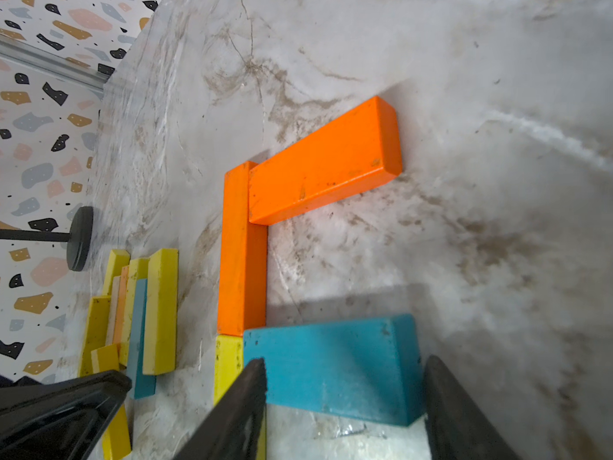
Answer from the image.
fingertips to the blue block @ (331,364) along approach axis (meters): 0.009
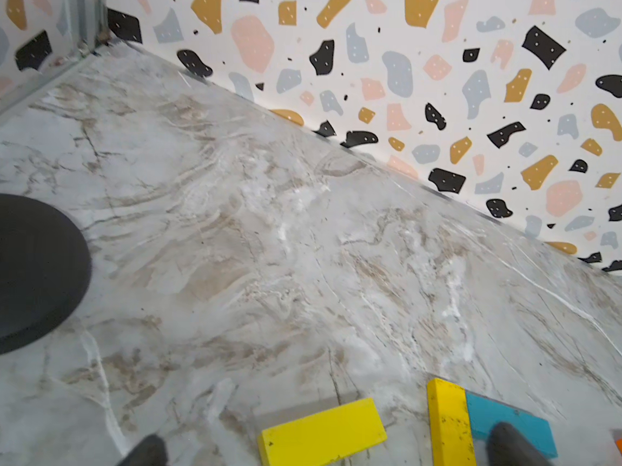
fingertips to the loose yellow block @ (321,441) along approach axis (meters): 0.100
